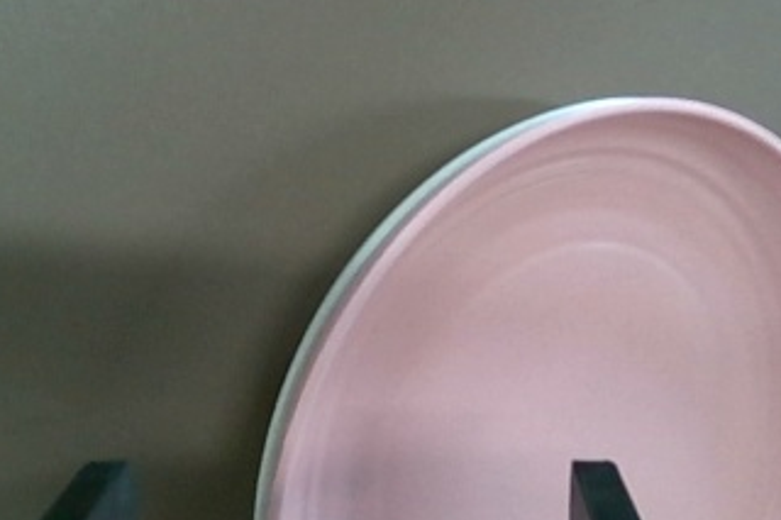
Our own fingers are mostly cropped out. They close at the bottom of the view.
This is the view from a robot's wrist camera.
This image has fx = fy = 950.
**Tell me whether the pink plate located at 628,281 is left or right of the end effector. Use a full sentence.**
To grasp the pink plate located at 628,281, the jaws have to slide right.

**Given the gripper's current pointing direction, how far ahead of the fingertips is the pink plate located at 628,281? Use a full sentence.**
The fingertips would come level with the pink plate located at 628,281 after a forward move of 0.103 m.

